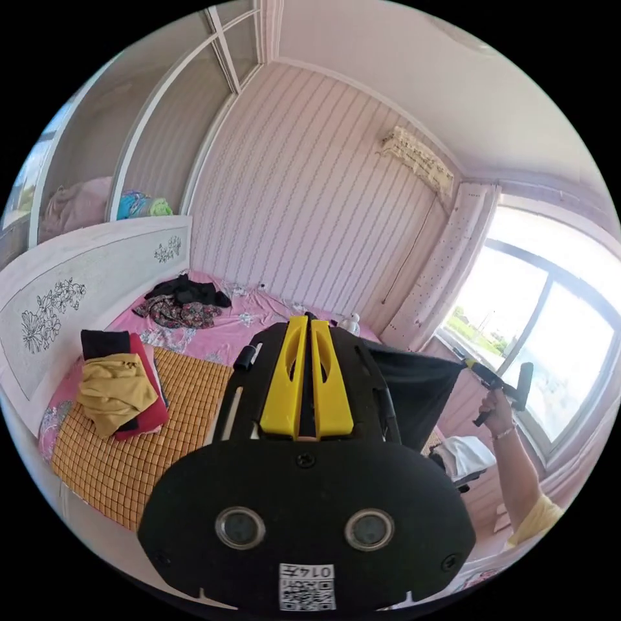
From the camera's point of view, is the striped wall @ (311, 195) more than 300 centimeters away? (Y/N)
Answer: N
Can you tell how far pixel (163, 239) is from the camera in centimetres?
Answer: around 123 centimeters
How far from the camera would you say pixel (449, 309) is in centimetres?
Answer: around 200 centimeters
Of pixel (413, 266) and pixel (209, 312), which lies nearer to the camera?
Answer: pixel (209, 312)
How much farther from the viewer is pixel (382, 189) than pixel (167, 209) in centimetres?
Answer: around 60 centimeters
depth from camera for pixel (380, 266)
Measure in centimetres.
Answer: around 239 centimeters
